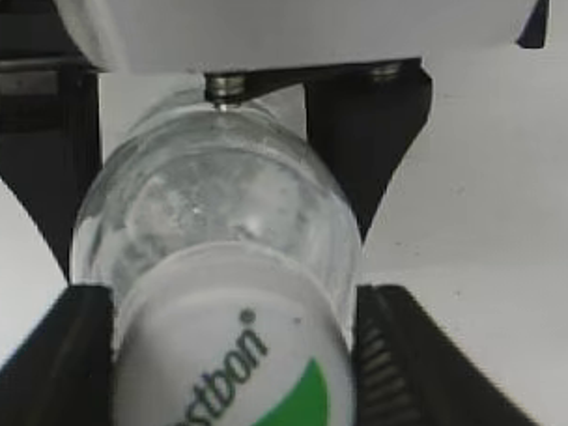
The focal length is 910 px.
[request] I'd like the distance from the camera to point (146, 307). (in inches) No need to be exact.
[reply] 5 inches.
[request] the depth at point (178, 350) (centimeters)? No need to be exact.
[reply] 12 centimeters.
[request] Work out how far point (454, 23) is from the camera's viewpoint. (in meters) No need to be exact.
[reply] 0.13 meters.
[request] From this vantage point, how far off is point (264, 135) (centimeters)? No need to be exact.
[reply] 18 centimeters.
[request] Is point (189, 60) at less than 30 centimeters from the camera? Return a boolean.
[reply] True
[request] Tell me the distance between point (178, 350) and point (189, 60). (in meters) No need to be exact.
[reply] 0.04 meters.
